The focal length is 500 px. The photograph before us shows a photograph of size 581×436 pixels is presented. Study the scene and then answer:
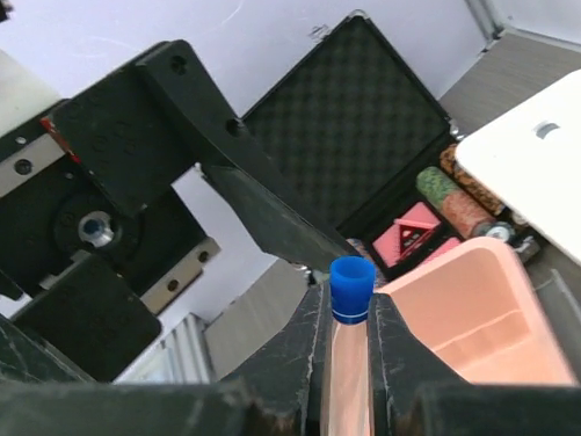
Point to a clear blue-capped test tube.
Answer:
(348, 391)

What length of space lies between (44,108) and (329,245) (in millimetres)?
120

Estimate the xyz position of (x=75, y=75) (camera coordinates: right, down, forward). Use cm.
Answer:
(-27.7, -18.5, 71.2)

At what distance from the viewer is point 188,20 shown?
2.352 ft

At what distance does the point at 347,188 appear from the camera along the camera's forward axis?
2.286ft

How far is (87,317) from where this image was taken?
8.28 inches

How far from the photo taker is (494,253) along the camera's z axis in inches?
15.09

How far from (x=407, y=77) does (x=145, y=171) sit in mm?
515

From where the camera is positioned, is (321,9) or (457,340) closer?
(457,340)

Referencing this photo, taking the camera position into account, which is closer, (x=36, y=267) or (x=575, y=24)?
(x=36, y=267)

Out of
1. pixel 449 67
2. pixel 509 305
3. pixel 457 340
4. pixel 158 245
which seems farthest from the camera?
pixel 449 67

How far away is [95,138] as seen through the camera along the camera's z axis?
0.206 metres

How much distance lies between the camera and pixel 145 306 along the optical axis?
0.738 ft

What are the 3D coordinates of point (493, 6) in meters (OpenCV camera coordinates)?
(0.331, -0.346, 0.792)

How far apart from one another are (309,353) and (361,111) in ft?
1.990

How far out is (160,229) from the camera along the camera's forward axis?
0.238 metres

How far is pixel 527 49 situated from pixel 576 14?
0.314ft

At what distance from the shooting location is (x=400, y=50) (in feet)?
2.671
